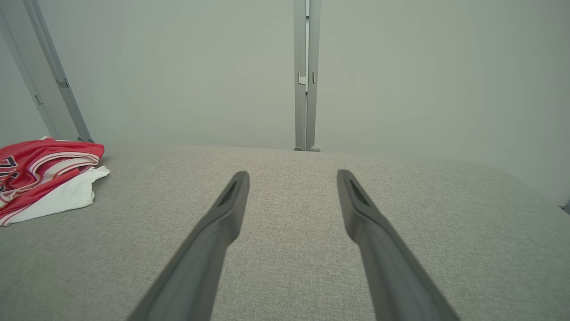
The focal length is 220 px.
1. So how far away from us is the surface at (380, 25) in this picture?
around 20.9 in
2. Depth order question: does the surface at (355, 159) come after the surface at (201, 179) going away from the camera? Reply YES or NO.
YES
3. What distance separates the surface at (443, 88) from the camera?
around 22.0 in
